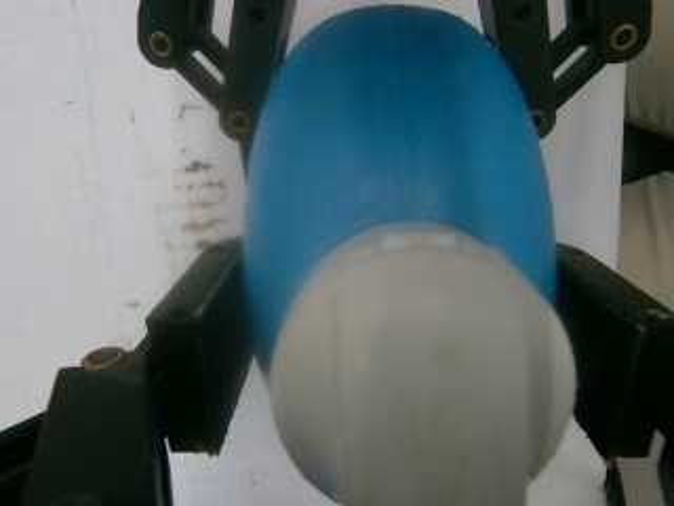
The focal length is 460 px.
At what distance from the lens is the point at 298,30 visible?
24.9 centimetres

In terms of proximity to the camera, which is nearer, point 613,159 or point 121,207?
point 613,159

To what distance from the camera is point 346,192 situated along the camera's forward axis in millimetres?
70

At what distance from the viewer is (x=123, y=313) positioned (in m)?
0.288

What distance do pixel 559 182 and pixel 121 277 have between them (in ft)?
0.867

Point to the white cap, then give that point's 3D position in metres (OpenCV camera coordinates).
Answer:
(420,363), at (0.010, 0.013, 0.053)

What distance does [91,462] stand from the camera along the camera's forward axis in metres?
0.054

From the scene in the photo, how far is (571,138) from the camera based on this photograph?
24.6 cm

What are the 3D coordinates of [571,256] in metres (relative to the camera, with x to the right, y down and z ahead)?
(0.048, 0.001, 0.092)

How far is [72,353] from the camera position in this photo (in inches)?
11.65

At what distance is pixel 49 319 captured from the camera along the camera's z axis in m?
0.294

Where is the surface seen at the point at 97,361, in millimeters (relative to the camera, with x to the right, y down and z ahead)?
(-37, 17, 72)

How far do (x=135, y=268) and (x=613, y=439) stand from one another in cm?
26.9

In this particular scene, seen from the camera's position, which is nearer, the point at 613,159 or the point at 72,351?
the point at 613,159

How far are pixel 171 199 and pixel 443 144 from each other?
0.232 meters

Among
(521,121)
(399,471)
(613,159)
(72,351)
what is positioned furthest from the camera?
(72,351)

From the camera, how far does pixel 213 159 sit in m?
0.266

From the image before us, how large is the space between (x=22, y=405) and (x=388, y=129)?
341mm
